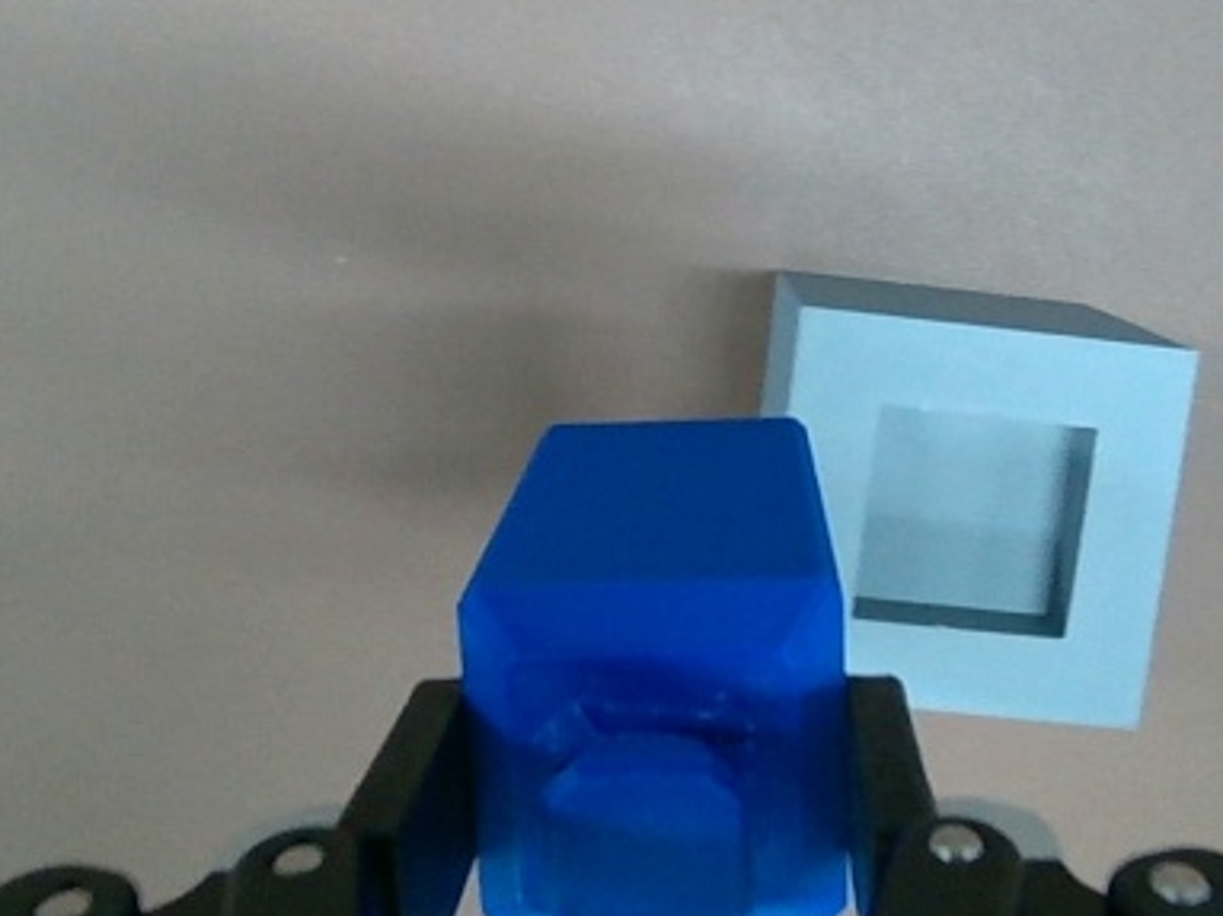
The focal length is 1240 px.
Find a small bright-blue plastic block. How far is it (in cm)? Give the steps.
Location: (656, 601)
Edges: (463, 689), (842, 676)
Size in pixels = √((842 − 463)² + (689 − 676)²) = 379 px
Physical size ≈ 4.4 cm
Distance = focal length × physical size / size in pixels = 1240 × 4.4 / 379 = 14.4 cm
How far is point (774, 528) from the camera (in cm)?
16.0
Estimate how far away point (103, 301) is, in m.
0.34
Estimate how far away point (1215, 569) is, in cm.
36.2
